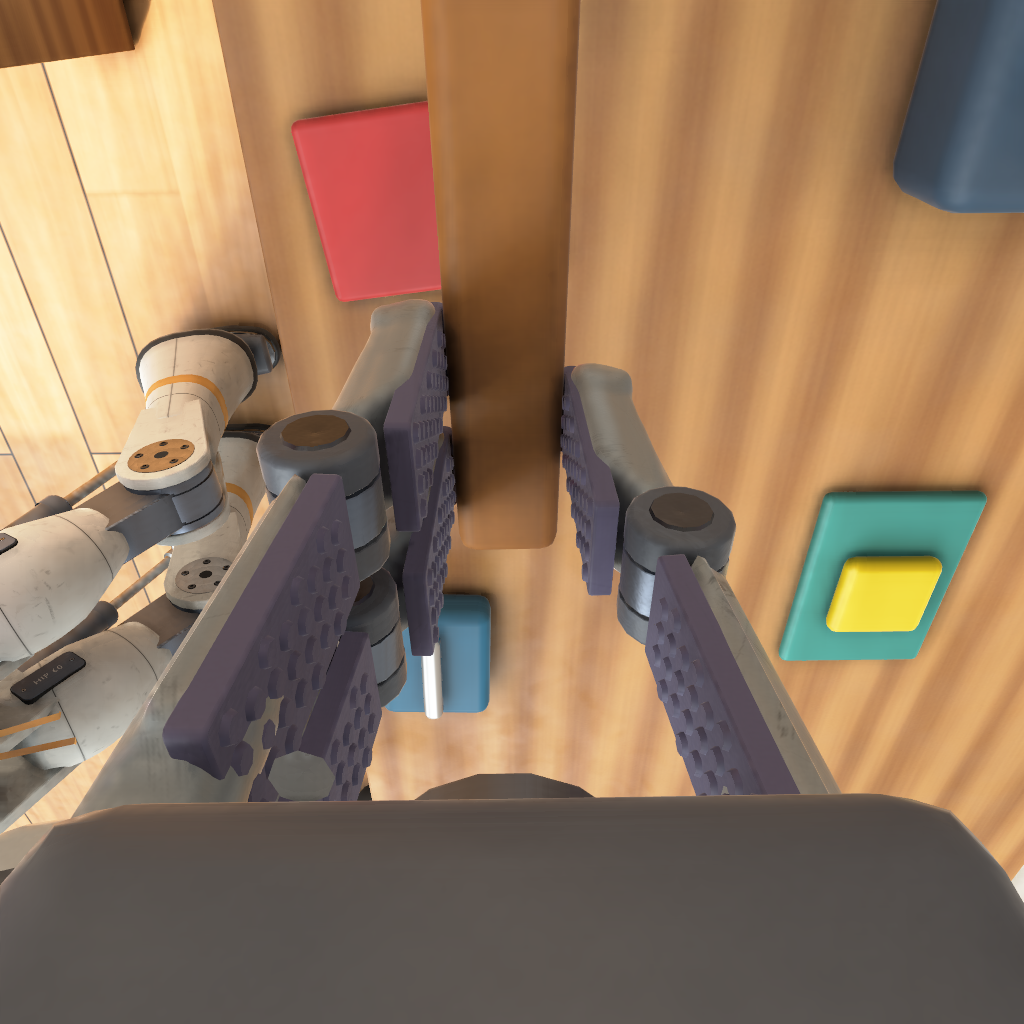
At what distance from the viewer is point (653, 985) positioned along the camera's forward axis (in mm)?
19

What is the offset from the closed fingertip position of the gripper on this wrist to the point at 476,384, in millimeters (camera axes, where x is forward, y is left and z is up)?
(1, 6, 13)

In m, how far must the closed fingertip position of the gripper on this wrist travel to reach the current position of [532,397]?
0.012

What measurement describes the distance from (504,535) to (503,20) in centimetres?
9.4

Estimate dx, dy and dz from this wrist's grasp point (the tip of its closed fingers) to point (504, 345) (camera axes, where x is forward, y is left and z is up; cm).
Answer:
(-0.4, 0.0, 1.9)

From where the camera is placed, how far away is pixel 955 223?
1.054 feet

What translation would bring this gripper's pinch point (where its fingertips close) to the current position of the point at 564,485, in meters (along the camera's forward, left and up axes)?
(0.267, -0.030, 0.004)

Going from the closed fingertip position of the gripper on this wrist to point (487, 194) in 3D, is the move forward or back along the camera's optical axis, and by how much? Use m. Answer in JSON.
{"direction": "back", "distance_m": 0.020}

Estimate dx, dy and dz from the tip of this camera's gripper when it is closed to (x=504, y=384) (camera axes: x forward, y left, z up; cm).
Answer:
(0.1, 0.0, 1.3)

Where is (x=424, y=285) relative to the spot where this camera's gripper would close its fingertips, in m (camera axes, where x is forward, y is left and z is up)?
(0.194, 0.039, 0.091)

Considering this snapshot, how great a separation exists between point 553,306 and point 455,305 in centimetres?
1.7

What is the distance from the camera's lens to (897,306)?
0.343 meters

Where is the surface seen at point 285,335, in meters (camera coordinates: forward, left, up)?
(0.348, 0.109, 0.085)

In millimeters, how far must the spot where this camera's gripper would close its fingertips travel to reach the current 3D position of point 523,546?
34

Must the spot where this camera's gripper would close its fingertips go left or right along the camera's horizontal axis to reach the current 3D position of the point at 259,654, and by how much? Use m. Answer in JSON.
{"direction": "left", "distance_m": 0.021}

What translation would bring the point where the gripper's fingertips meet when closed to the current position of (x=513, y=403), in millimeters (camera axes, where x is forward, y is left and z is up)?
(4, -1, 9)

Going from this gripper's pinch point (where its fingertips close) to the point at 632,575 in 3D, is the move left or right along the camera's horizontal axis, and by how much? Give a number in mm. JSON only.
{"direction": "right", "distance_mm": 18}

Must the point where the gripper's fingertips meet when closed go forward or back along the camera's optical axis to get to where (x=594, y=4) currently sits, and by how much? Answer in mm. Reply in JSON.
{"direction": "forward", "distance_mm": 141}

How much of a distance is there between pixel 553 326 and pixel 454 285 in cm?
1.9

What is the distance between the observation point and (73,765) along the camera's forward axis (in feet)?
2.420
